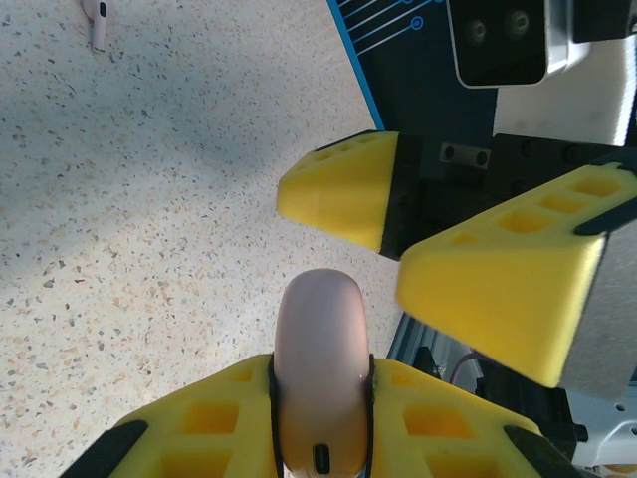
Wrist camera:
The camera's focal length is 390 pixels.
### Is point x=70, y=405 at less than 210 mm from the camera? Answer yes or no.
yes

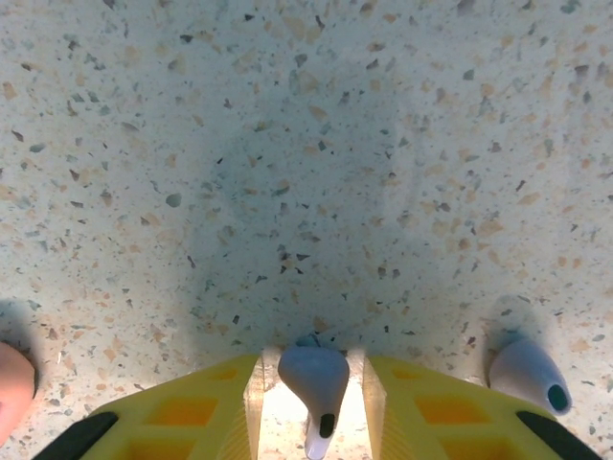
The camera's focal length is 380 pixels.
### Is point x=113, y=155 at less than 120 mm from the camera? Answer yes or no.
yes

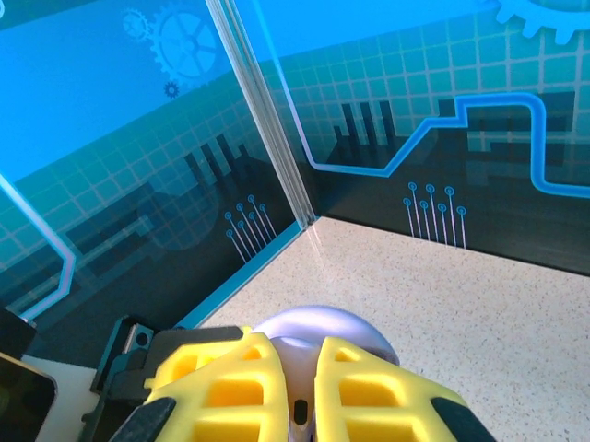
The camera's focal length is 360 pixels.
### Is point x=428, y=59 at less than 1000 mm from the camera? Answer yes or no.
yes

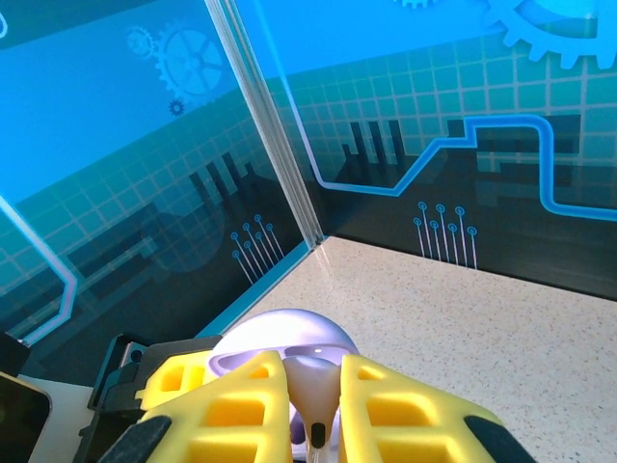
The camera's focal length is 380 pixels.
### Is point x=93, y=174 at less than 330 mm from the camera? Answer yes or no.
no

